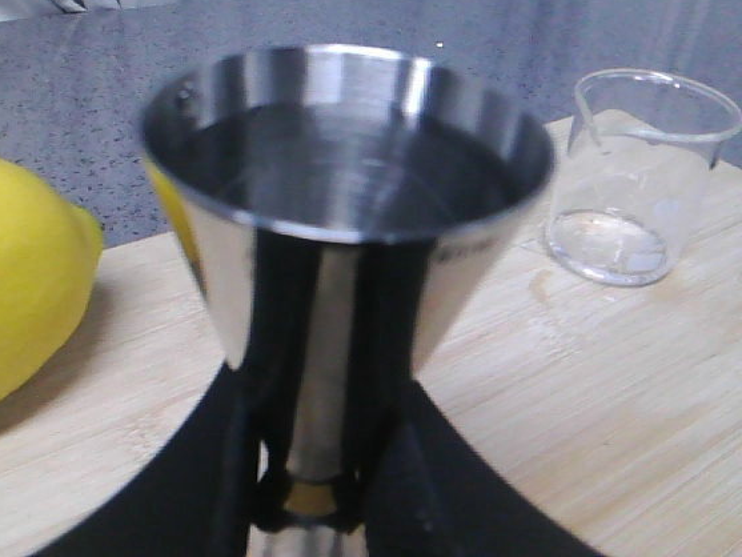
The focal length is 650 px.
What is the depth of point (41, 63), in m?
0.427
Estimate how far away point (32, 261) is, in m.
0.160
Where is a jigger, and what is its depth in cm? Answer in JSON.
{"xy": [344, 187], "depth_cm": 9.6}
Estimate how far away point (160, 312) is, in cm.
21.5
